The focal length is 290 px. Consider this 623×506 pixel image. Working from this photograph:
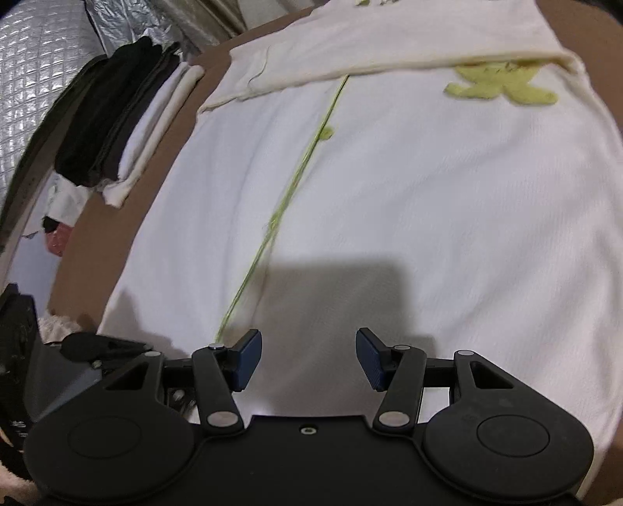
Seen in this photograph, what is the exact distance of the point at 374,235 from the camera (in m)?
0.196

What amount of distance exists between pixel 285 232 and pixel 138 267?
0.243 meters

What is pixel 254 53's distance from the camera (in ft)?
1.336

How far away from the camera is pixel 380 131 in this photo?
0.225 metres

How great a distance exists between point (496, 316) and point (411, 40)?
1.034 feet

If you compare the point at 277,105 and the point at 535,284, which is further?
the point at 277,105

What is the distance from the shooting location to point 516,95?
6.45 inches

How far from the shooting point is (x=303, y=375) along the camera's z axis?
0.183 meters

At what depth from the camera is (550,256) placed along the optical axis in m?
0.127

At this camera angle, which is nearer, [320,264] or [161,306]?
[320,264]

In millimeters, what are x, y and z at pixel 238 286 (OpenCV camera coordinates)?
(-58, 13, 242)

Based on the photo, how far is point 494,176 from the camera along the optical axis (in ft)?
0.533

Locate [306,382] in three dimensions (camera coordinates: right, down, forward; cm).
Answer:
(0.0, 7.3, 18.1)

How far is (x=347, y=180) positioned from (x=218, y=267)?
14.1 centimetres

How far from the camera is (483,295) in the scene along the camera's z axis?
0.144 metres

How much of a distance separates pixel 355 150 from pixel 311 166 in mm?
43

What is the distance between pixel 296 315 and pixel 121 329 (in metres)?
0.267

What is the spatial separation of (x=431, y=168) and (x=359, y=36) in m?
0.262

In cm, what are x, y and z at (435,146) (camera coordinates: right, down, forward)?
(9.9, -9.6, 19.4)

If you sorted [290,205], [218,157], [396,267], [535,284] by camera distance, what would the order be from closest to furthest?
[535,284] → [396,267] → [290,205] → [218,157]

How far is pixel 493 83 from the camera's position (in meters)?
0.180

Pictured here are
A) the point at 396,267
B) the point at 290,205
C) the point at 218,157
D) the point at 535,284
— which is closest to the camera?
the point at 535,284
